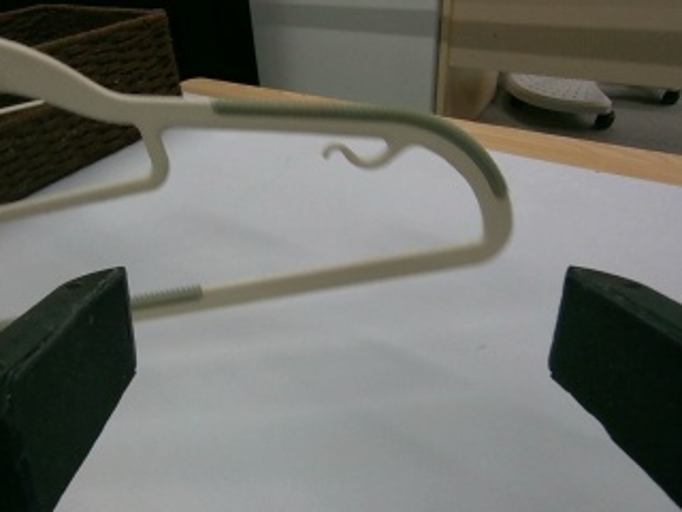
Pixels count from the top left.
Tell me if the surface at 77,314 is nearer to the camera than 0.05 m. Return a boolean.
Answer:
false
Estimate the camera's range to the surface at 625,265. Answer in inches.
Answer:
Somewhere near 11.8 in.
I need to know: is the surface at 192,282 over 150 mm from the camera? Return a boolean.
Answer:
true
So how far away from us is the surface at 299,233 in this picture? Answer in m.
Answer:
Roughly 0.349 m from the viewpoint.
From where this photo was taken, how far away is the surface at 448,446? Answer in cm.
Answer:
Looks like 21.3 cm.
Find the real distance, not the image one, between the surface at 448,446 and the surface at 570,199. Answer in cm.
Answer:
About 23.0 cm, straight-line.
